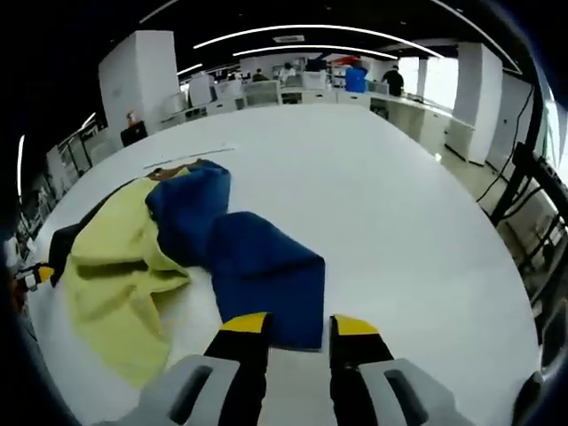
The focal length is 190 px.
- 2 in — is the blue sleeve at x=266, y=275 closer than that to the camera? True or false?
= false
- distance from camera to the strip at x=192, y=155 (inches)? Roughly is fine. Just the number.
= 14
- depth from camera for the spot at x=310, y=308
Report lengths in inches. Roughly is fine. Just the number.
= 4
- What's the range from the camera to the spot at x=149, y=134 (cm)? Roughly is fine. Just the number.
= 181
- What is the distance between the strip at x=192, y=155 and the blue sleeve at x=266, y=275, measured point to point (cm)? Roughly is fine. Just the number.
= 37
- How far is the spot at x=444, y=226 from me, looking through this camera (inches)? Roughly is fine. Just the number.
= 6
